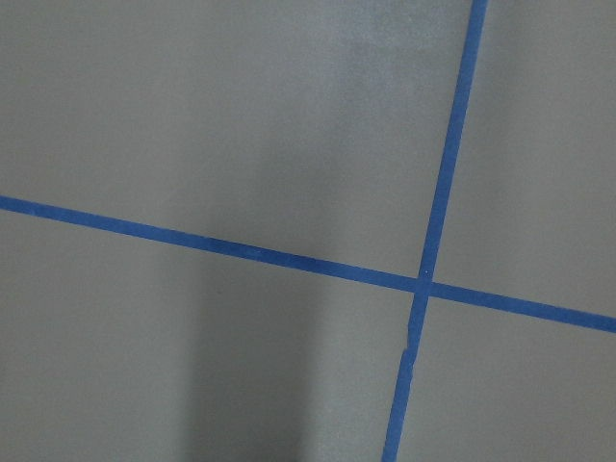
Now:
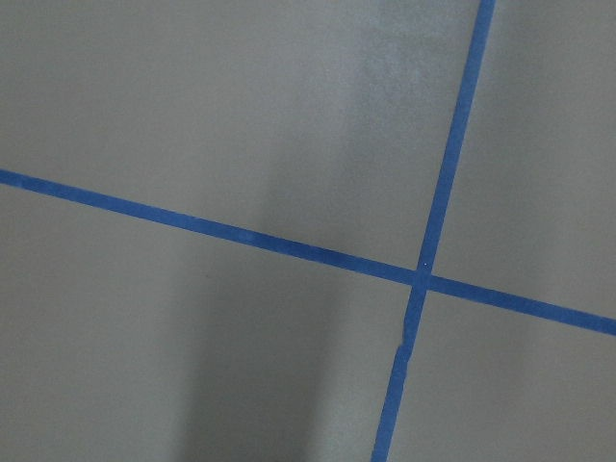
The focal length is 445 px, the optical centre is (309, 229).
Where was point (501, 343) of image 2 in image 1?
[501, 342]
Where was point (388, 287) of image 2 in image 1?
[391, 295]
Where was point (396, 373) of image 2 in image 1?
[402, 375]
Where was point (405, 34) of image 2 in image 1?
[398, 47]
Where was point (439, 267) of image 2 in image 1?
[439, 274]
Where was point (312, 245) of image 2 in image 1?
[317, 258]
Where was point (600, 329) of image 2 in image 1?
[593, 326]
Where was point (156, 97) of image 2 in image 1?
[158, 121]
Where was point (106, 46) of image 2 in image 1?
[106, 73]
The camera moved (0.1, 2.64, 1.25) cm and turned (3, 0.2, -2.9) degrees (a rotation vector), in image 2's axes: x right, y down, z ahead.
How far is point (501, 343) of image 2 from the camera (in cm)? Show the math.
Match in image 1: (501, 342)
Lens distortion: small
With the camera's turn undone = (501, 342) rotated by (-3, -0.2, 2.9) degrees = (495, 377)
Parallax in y = 377 - 343 = 34 px
Pixels from centre = 377 - 229 = 148 px
Depth = (focal length * move down - pixels from centre * move ahead) / parallax = (445 * 2.64 - 148 * 1.25) / 34 = (1174.8 - 185) / 34 = 989.8 / 34 = 29.1 cm
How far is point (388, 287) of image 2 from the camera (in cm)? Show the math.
Match in image 1: (391, 295)
Lens distortion: small
With the camera's turn undone = (391, 295) rotated by (-3, -0.2, 2.9) degrees = (386, 323)
Parallax in y = 323 - 287 = 36 px
Pixels from centre = 323 - 229 = 94 px
Depth = (focal length * move down - pixels from centre * move ahead) / parallax = (445 * 2.64 - 94 * 1.25) / 36 = (1174.8 - 117.5) / 36 = 1057.3 / 36 = 29.4 cm
